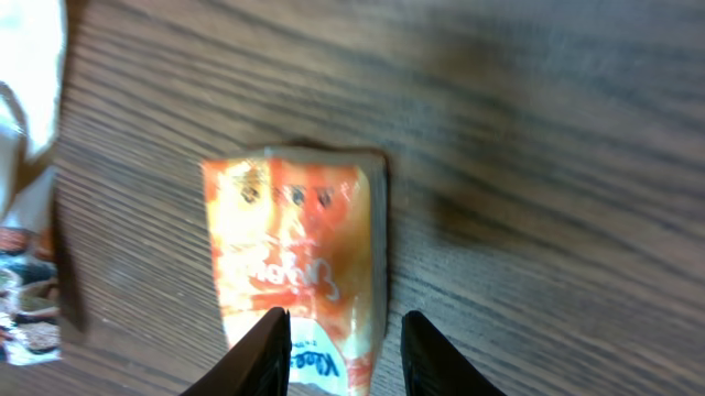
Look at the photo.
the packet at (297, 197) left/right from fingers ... 0.5 in left
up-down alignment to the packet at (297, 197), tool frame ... 1.2 in up
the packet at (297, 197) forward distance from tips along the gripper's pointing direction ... 0.6 in
